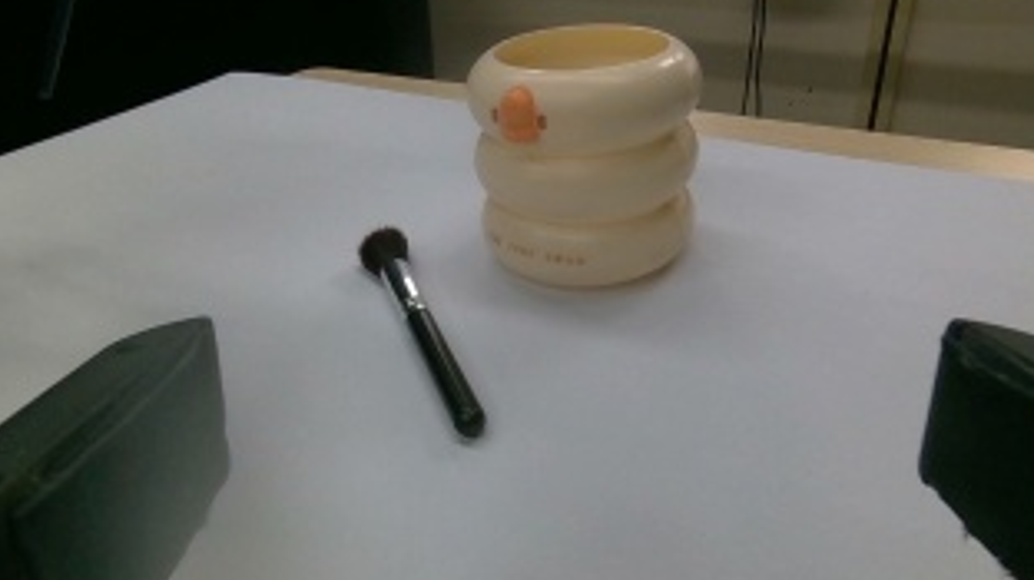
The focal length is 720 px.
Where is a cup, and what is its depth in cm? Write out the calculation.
Location: (584, 150)
Edge pixels: (475, 155), (694, 155)
Apparent size = 694 - 475 = 219 px
True size: about 9.6 cm
Distance = focal length * true size / apparent size = 720 * 9.6 / 219 = 31.6 cm
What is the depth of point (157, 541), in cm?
7.4
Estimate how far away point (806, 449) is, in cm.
23.7
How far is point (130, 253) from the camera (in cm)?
40.3
